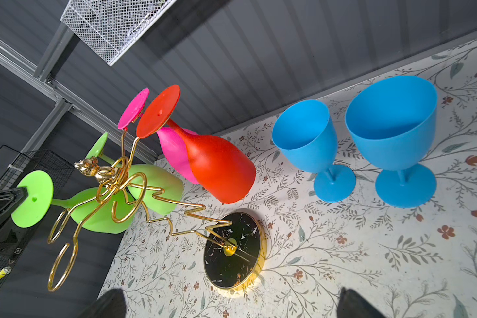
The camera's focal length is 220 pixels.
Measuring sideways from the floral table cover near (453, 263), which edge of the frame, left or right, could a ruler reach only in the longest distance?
left

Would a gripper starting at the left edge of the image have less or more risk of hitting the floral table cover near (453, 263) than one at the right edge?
less

